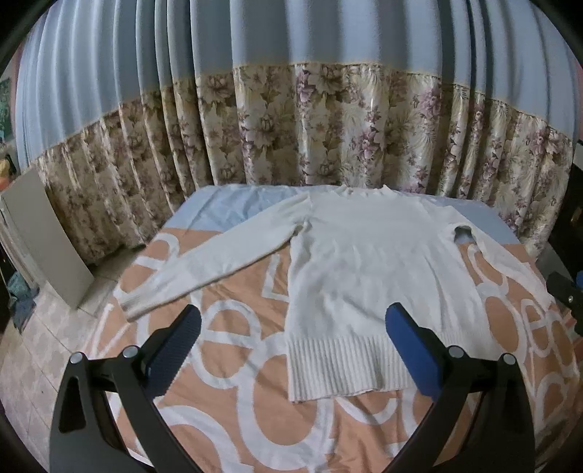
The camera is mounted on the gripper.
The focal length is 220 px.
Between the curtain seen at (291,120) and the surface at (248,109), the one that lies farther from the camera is the curtain seen at (291,120).
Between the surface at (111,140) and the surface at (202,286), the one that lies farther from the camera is the surface at (111,140).
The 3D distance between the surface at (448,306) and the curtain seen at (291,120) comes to 79.8 centimetres.
